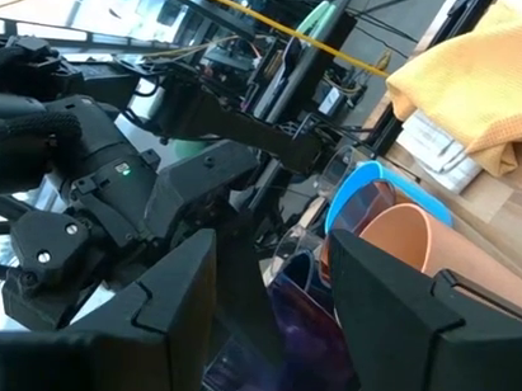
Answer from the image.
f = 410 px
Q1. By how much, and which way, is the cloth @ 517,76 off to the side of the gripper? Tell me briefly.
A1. Should be 283 millimeters to the right.

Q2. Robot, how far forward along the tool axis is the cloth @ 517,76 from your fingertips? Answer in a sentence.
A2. The cloth @ 517,76 is 339 millimeters ahead.

